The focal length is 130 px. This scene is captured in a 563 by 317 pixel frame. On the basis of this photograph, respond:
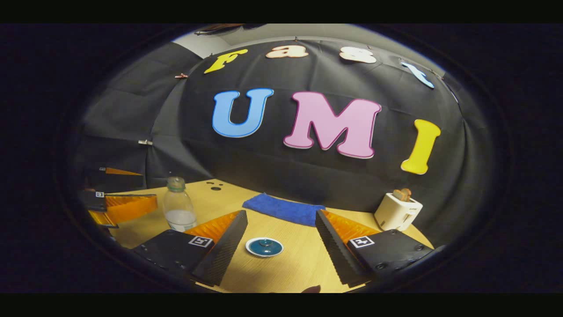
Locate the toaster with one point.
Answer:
(397, 210)

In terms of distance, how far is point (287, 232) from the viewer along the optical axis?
380 millimetres

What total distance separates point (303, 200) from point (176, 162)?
819 millimetres

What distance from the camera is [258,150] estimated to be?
1.972ft

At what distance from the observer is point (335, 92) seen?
1.386 feet

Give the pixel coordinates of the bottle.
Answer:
[178, 210]

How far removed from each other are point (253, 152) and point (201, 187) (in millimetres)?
357

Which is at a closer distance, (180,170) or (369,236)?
(369,236)

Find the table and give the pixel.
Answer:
(290,268)

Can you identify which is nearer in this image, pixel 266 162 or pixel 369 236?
pixel 369 236

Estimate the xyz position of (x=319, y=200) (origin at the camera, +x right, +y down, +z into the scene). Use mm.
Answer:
(178, 168, 588)

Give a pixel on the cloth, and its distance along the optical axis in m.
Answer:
(283, 209), 0.534 m

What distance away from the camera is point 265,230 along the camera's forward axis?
38.0cm

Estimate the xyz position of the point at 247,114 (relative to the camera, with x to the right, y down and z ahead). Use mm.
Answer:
(-160, -295, 567)

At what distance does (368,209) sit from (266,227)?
19.77 inches

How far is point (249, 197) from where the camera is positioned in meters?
0.613

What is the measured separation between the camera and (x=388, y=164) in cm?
43.7

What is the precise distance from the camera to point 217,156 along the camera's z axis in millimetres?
695

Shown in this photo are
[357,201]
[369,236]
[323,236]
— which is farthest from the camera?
[357,201]

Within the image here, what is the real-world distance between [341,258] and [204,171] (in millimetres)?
883

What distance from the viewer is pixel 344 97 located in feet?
1.372
